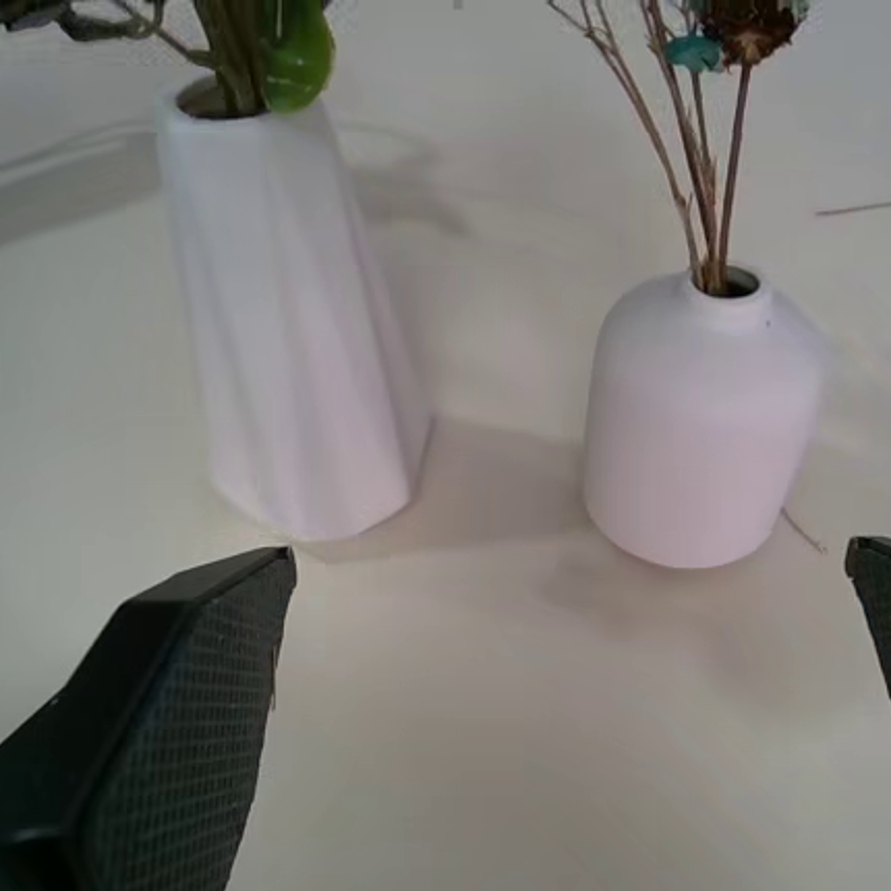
width of the cone in scene: 59 mm
dist the rounded vase to the cone: 115 mm
